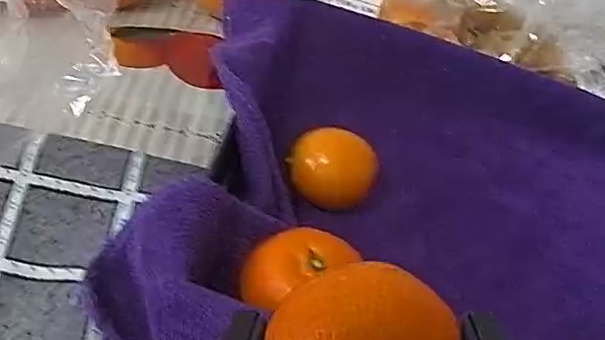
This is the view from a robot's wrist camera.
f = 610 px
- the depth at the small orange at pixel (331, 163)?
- The small orange at pixel (331, 163) sits about 23.2 cm away.
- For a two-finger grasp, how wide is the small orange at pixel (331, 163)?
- 3.5 cm or so.
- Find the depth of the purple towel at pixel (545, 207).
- It's 29.2 cm away.
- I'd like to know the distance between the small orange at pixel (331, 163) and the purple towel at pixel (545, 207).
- Around 12.0 cm.
